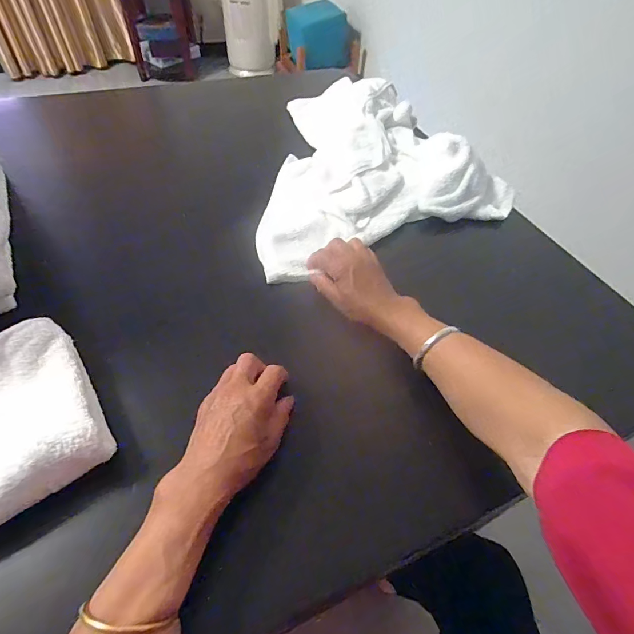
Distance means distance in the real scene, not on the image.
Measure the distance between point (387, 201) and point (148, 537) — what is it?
20.41 inches

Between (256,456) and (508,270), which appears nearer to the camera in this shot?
(256,456)

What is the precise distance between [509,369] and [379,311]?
0.145 metres

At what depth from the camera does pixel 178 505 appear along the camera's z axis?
286mm

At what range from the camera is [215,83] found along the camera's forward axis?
2.200 m

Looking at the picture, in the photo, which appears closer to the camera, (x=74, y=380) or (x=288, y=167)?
(x=74, y=380)

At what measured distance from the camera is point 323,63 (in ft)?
7.374

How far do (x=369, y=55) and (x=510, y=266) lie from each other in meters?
2.202

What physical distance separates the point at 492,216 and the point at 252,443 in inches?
19.86

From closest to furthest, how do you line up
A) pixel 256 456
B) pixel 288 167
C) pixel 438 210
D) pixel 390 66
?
pixel 256 456 → pixel 438 210 → pixel 288 167 → pixel 390 66

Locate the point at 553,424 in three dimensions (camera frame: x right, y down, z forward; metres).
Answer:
(0.174, 0.079, 0.284)

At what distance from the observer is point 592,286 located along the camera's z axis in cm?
54.0

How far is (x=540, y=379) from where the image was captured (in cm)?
31.7

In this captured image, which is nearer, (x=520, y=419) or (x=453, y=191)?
(x=520, y=419)

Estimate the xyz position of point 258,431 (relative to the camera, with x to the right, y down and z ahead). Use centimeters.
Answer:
(-5.0, 9.8, 33.0)

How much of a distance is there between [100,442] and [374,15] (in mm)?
2511

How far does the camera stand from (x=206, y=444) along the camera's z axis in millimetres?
316

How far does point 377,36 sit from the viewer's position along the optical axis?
215.1 cm

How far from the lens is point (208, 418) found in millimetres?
332

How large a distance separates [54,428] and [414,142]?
27.14 inches

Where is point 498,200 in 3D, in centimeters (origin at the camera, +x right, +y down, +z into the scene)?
(30.4, -19.6, 64.5)

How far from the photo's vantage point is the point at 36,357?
369 mm

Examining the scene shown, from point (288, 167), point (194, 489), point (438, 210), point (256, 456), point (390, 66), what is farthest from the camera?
point (390, 66)
